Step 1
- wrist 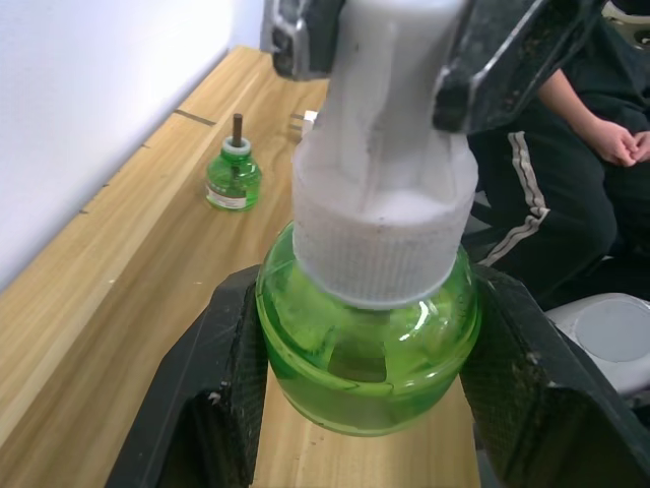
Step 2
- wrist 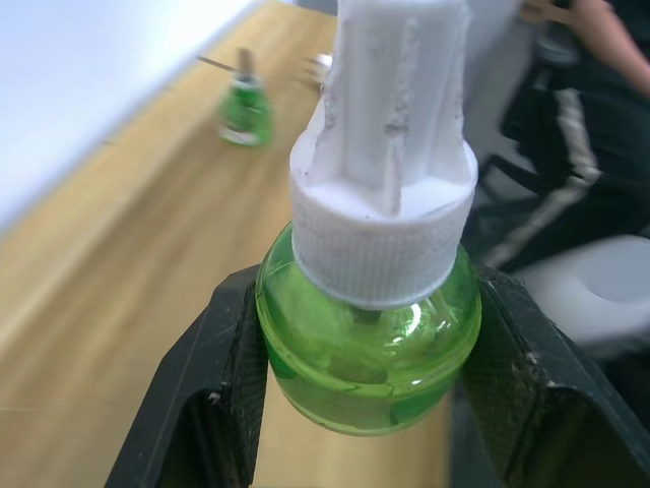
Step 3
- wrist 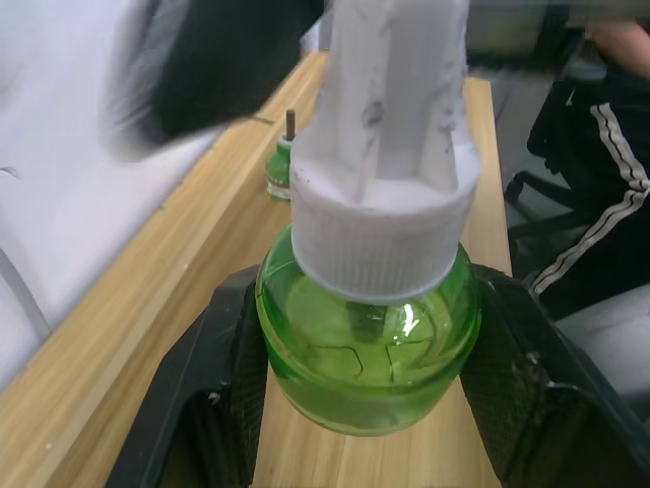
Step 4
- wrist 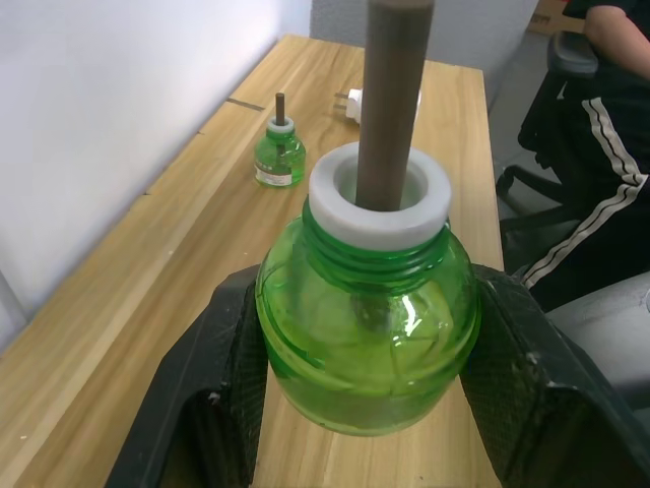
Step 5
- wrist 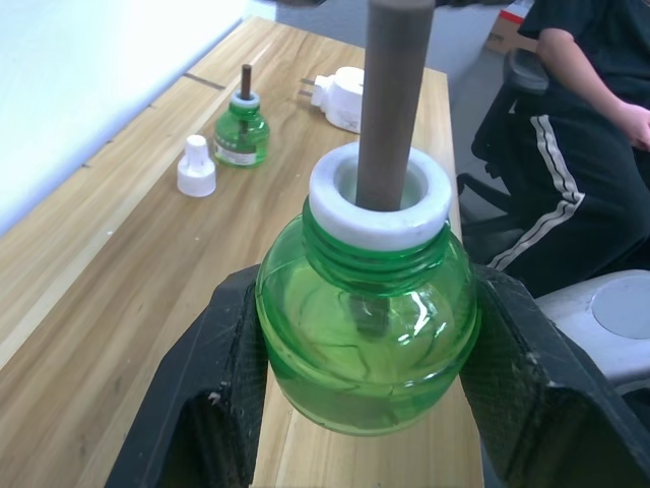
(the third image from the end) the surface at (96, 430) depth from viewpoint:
0.20 metres
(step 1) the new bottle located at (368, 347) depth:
0.06 metres
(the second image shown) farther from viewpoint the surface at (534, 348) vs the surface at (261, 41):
The surface at (261, 41)
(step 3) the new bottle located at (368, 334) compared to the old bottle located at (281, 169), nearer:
The new bottle
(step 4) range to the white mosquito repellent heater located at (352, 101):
0.40 metres
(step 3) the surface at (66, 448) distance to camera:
0.19 metres
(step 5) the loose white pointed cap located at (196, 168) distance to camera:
0.26 metres
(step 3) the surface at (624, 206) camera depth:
0.80 metres
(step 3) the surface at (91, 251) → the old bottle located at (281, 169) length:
0.15 metres
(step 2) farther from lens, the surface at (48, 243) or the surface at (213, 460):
The surface at (48, 243)
